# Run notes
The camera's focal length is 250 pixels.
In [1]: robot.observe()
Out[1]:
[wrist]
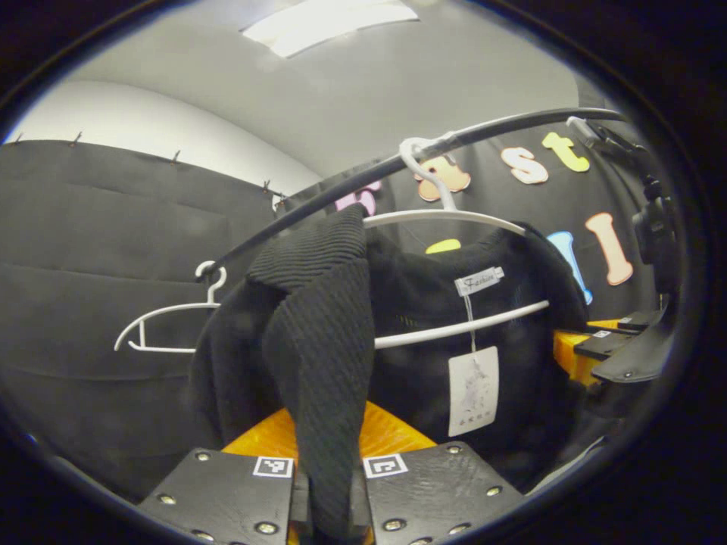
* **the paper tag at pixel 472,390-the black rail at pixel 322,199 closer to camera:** the paper tag
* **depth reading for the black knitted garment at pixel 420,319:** 0.196 meters
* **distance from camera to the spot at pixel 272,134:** 2.244 meters
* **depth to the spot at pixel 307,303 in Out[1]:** 0.097 meters
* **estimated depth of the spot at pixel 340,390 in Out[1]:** 0.080 meters
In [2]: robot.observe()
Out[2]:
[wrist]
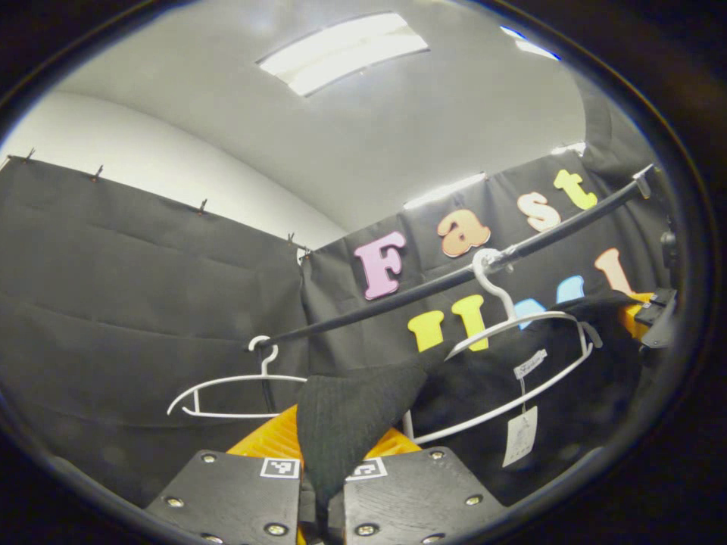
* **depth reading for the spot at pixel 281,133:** 1.982 meters
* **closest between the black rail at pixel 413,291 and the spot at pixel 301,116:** the black rail at pixel 413,291
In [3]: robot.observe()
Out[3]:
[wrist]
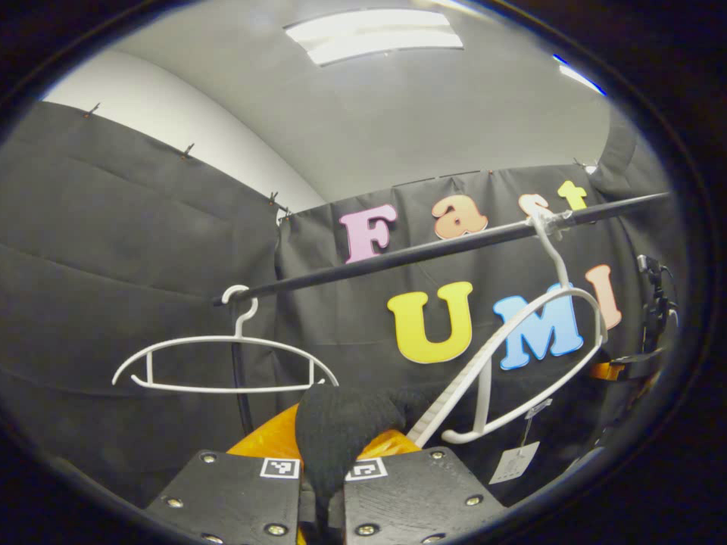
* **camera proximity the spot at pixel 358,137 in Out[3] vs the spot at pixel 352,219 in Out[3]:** the spot at pixel 352,219 in Out[3]
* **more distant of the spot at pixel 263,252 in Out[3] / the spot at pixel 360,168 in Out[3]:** the spot at pixel 360,168 in Out[3]
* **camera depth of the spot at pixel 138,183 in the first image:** 0.702 meters
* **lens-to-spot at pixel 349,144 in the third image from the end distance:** 2.565 meters
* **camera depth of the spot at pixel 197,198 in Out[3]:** 0.888 meters
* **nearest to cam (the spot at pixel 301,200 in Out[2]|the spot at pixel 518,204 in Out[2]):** the spot at pixel 518,204 in Out[2]
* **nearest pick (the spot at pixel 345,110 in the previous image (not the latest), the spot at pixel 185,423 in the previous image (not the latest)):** the spot at pixel 185,423 in the previous image (not the latest)
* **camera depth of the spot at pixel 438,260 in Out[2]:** 1.113 meters
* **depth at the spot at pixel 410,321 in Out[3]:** 0.890 meters
